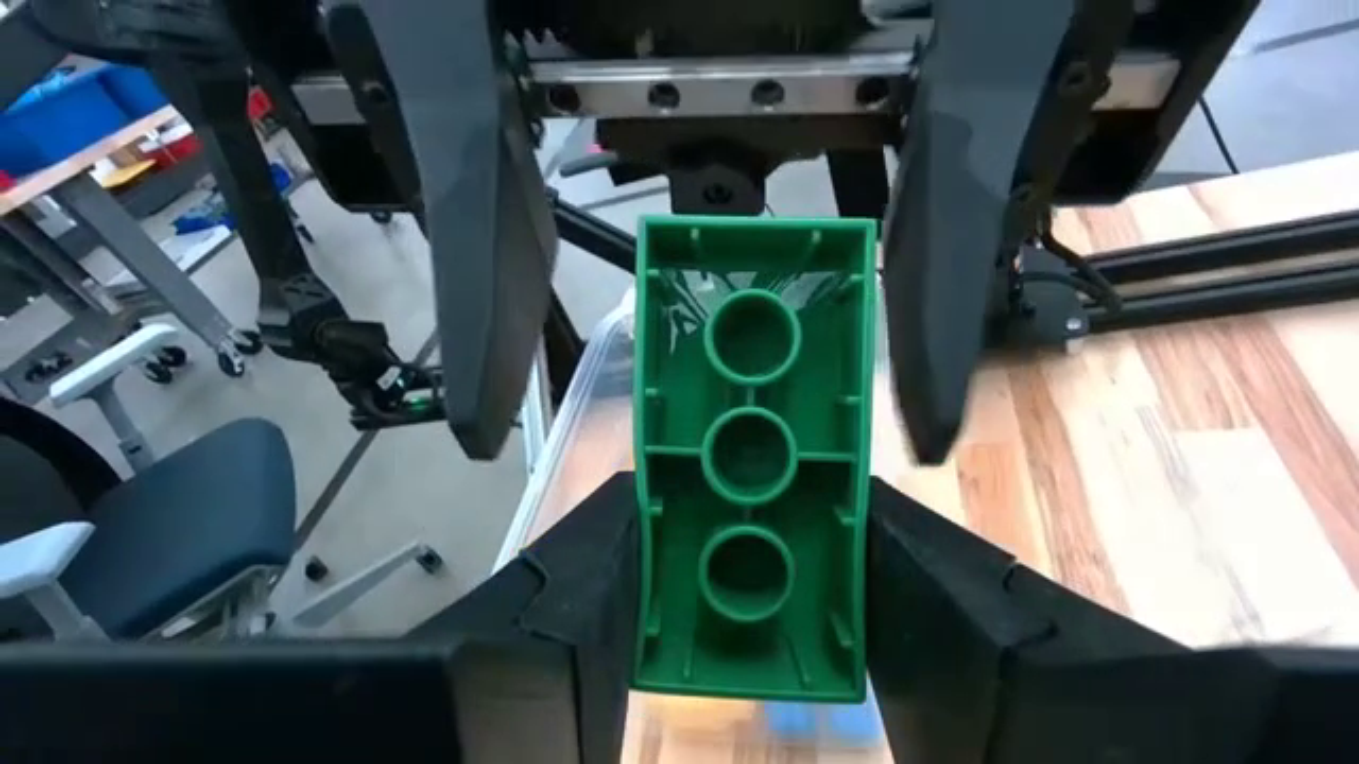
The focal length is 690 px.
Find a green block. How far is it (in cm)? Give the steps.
Pixel: (790, 608)
Edge pixels: (745, 695), (757, 220)
Apparent size = sqrt((757 - 745)^2 + (695 - 220)^2) = 475 px
True size: about 6.6 cm
Depth = focal length * true size / apparent size = 690 * 6.6 / 475 = 9.6 cm
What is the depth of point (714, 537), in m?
0.092
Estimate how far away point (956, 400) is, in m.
0.089
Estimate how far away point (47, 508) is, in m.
1.327
